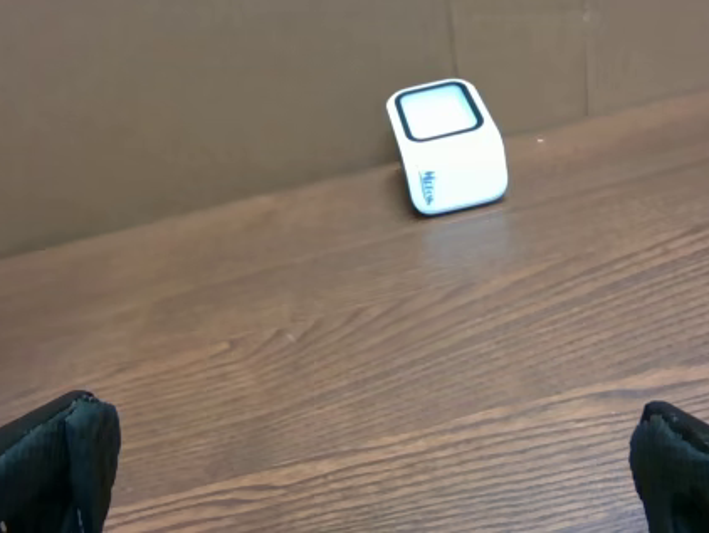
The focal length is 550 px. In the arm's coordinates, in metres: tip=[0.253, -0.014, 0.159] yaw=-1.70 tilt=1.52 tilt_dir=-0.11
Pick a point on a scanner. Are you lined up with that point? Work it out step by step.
Scanner: pixel (447, 148)
Where the gripper would land if it went straight down: below the image
Gap right in the image: about 0.046 m
Gap up in the image: about 0.390 m
Image right, in the arm's axes = (cos(yaw), sin(yaw)) = (cos(-1.70), sin(-1.70)) = (-0.129, -0.992)
Image up, in the arm's axes = (-sin(yaw), cos(yaw)) = (0.992, -0.129)
Move = gap right * image right + gap up * image up = 0.046 * (-0.129, -0.992) + 0.390 * (0.992, -0.129) = (0.381, -0.096) m
Goal = tip + move = (0.253, -0.014) + (0.381, -0.096) = (0.634, -0.110) m
Length of the move = sqrt(0.381^2 + (-0.096)^2) = 0.393 m
Lined up (within 0.02 m)? 0.393 >= 0.02, so no
